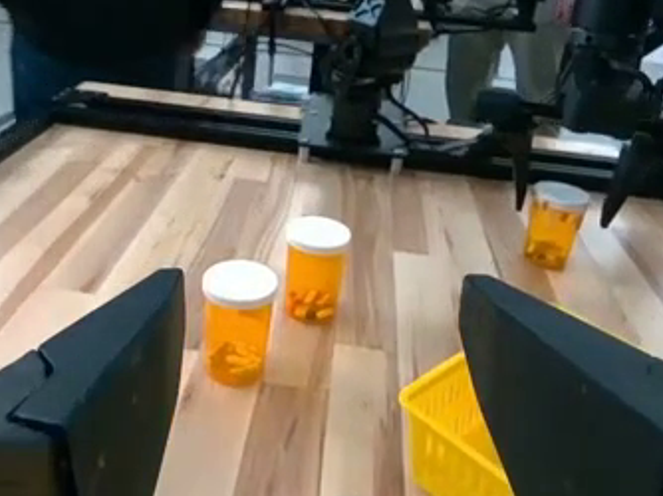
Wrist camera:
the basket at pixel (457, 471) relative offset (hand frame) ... right by 0.076 m / down by 0.171 m / forward by 0.145 m
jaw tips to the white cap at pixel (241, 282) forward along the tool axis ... 0.245 m
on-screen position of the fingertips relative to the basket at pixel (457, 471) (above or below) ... above
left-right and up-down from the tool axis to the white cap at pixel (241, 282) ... left by 0.031 m / down by 0.123 m
